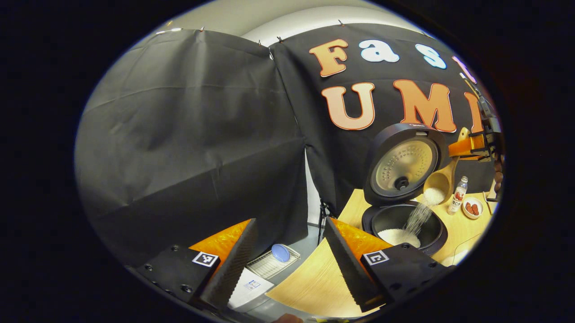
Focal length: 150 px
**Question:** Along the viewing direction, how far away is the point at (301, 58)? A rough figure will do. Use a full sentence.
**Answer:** The distance from the camera to the point at (301, 58) is 786 mm.

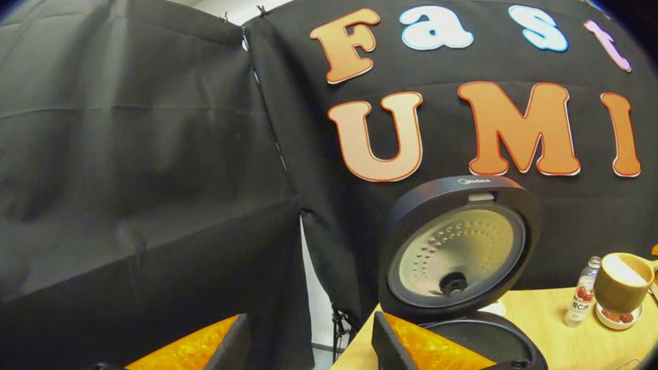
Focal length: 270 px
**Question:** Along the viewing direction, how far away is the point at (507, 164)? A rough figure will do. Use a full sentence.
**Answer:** The distance from the camera to the point at (507, 164) is 609 mm.

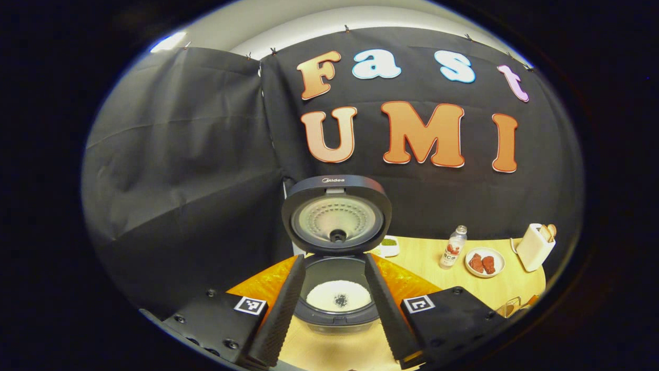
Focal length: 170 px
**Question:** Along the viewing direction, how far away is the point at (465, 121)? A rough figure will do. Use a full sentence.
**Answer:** The distance from the camera to the point at (465, 121) is 473 mm.

